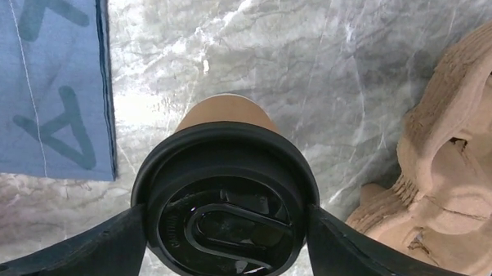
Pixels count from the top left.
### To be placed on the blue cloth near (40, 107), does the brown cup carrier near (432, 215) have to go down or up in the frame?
up

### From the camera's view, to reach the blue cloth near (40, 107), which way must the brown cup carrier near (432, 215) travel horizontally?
left

